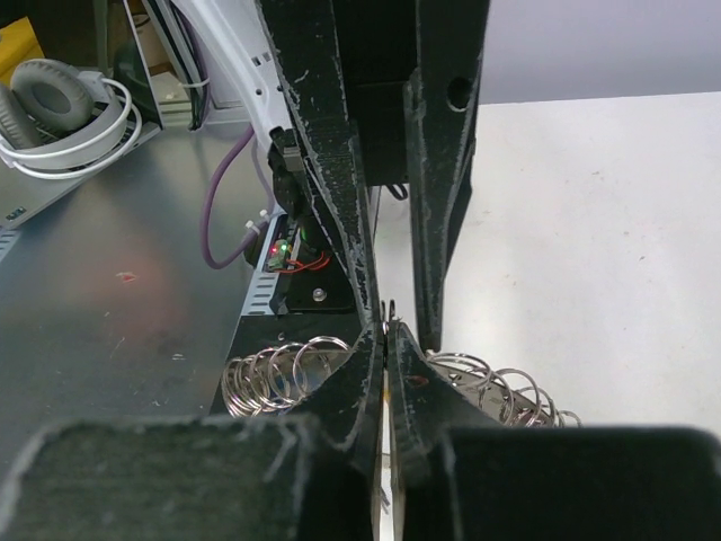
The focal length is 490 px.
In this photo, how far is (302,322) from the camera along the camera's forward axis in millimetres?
481

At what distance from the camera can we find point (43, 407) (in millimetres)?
468

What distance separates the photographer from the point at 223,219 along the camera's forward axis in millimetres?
605

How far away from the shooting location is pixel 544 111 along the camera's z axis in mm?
645

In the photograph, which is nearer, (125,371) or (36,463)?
(36,463)

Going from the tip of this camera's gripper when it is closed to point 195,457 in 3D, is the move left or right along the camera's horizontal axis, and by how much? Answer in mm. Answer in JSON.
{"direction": "left", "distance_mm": 19}

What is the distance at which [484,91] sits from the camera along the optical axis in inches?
29.01

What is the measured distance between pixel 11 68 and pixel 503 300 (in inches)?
97.25

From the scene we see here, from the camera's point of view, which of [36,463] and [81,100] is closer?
[36,463]

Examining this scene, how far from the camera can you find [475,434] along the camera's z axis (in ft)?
0.106

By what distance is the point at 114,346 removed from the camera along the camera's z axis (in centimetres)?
50.1

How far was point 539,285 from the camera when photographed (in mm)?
463

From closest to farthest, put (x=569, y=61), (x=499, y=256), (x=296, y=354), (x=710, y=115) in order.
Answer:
(x=296, y=354), (x=499, y=256), (x=710, y=115), (x=569, y=61)

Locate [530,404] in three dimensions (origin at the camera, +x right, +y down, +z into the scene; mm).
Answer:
(133, 104, 370)

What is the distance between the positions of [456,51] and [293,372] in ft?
1.124

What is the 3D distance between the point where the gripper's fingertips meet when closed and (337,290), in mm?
348

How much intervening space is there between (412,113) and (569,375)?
33.1 cm

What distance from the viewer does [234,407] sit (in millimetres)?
429

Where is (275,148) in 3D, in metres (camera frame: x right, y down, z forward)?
(-0.074, -0.107, 0.434)

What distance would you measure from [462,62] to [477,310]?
0.345m

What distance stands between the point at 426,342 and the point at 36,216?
67.9cm

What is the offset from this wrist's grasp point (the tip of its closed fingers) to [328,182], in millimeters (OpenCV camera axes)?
(-18, -46, 1)

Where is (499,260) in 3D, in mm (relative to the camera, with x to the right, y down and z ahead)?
(143, -10, 491)

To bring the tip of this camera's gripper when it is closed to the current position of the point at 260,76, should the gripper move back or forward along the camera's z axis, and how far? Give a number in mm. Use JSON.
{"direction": "forward", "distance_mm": 276}

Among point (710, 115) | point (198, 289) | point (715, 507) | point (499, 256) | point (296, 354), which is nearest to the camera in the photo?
point (715, 507)

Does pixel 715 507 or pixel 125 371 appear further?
pixel 125 371

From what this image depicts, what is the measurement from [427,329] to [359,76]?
0.082 m
